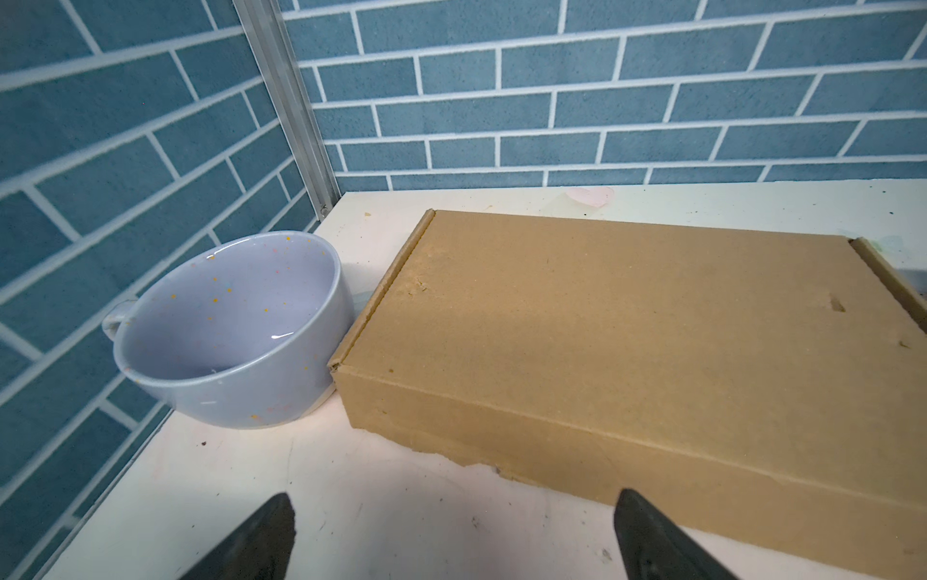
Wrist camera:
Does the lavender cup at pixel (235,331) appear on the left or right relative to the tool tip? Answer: Left!
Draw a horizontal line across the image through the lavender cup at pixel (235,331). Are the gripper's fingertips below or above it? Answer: Below
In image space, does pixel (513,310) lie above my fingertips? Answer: Yep
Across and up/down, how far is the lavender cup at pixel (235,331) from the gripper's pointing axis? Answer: Left: 150 mm, down: 24 mm
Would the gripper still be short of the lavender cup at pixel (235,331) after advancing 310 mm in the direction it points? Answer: Nope
